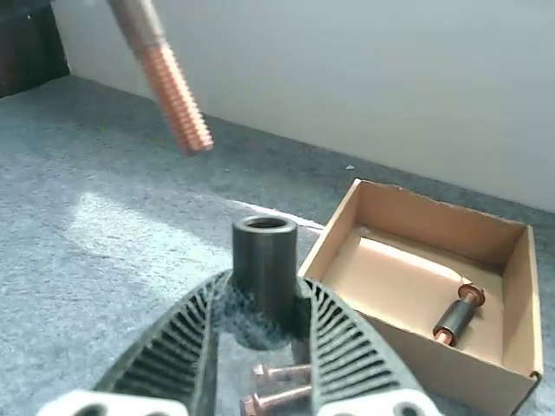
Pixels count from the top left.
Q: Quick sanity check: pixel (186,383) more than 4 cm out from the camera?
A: Yes.
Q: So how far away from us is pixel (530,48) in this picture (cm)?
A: It's 37.3 cm away.
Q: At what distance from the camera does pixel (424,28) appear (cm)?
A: It's about 40.7 cm away.
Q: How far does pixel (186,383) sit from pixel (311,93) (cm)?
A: roughly 46.4 cm
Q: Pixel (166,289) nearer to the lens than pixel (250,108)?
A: Yes.
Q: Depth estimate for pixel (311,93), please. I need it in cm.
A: 50.5 cm, roughly.
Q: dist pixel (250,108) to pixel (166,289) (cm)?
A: I get 32.6 cm.
